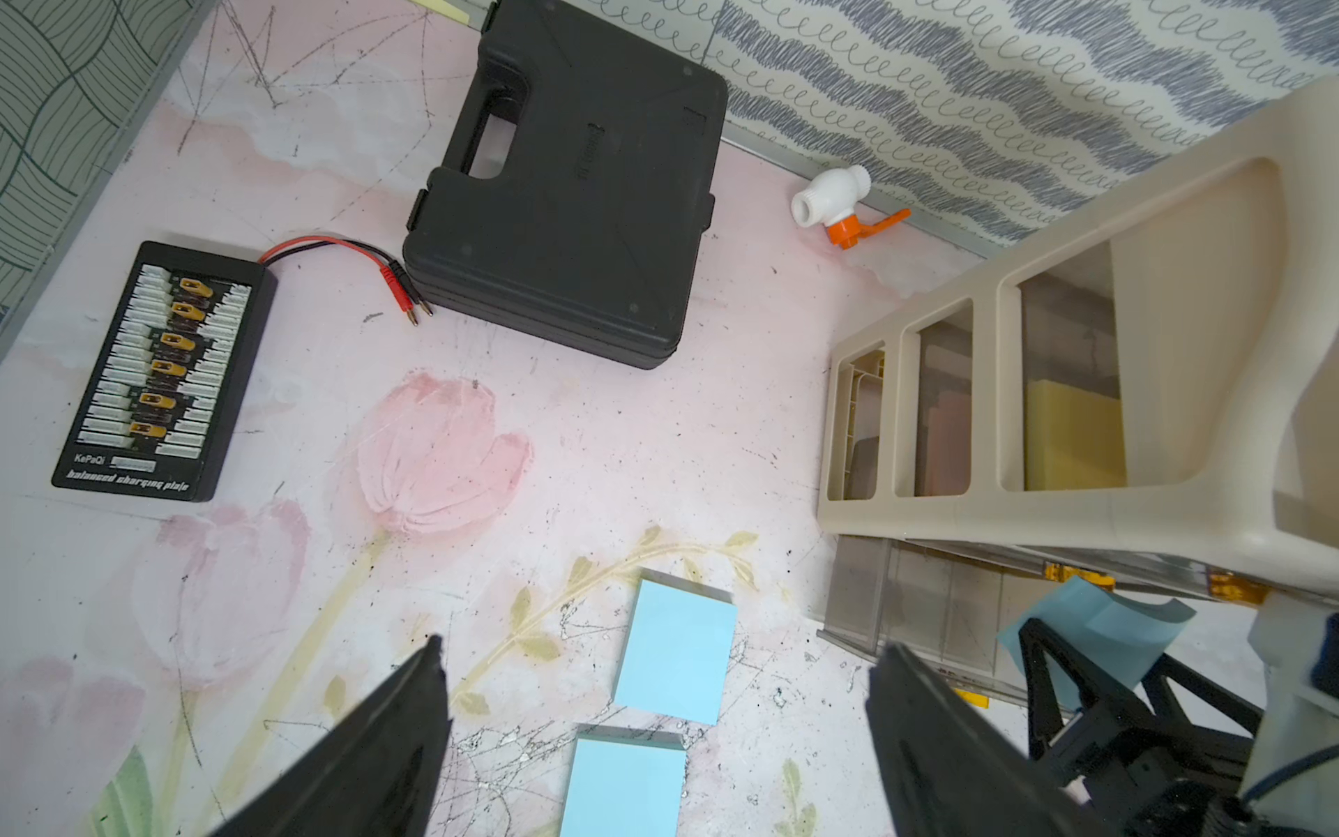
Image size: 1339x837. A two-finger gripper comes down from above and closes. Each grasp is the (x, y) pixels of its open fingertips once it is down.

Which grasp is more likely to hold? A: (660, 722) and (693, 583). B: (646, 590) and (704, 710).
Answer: A

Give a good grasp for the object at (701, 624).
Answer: [[616, 635], [730, 663]]

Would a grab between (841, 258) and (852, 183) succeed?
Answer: Yes

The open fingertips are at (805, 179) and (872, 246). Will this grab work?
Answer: Yes

